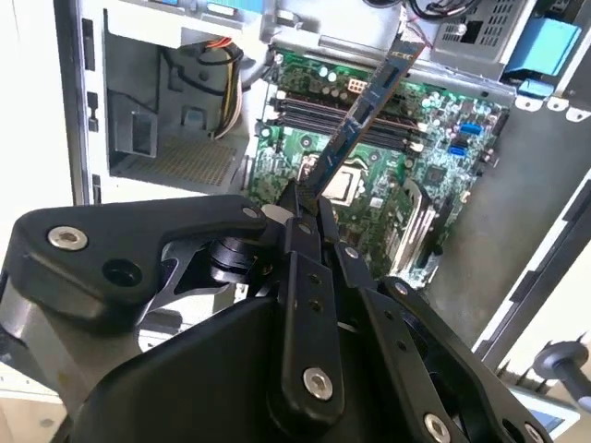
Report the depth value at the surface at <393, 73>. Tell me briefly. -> 14.4 centimetres, roughly.
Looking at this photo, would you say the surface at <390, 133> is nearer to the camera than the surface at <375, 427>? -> no
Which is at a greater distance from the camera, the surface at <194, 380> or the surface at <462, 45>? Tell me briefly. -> The surface at <462, 45>.
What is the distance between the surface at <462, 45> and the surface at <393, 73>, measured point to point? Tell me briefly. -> About 18.8 centimetres.
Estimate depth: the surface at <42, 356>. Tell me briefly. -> Looks like 6.4 centimetres.
